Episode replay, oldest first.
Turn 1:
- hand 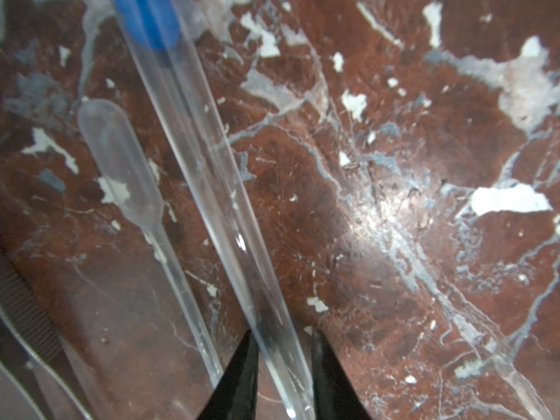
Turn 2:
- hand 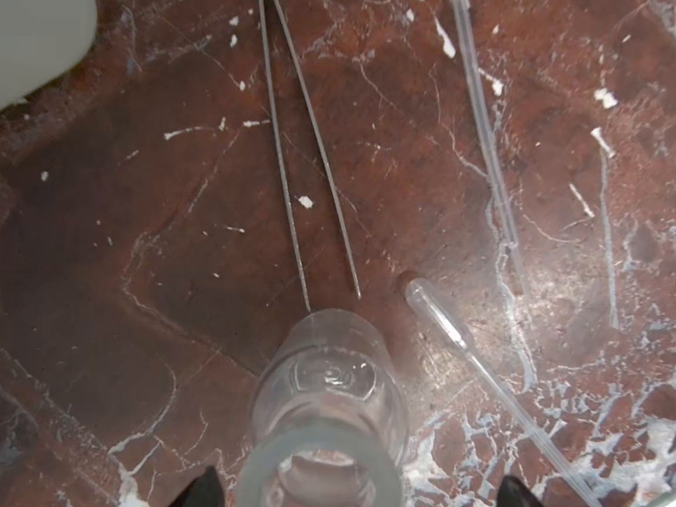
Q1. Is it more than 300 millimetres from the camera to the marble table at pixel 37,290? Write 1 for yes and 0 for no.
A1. 0

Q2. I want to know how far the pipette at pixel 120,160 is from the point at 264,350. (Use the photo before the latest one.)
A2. ~86 millimetres

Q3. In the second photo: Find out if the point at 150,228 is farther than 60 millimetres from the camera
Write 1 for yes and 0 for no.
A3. 1

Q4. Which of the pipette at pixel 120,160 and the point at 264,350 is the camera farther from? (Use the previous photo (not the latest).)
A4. the point at 264,350

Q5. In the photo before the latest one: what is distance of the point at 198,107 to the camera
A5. ~72 millimetres

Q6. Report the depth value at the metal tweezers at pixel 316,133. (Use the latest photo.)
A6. ~144 millimetres

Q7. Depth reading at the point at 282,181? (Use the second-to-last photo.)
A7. ~78 millimetres

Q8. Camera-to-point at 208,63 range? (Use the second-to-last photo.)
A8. ~68 millimetres

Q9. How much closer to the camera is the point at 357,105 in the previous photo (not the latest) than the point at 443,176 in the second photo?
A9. 80 millimetres

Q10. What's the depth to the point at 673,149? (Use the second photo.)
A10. ~147 millimetres

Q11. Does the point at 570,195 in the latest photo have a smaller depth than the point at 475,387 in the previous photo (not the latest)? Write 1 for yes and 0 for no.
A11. 0

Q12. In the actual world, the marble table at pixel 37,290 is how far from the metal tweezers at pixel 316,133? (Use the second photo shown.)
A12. ~122 millimetres

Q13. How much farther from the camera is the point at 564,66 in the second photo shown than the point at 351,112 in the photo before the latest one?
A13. 75 millimetres

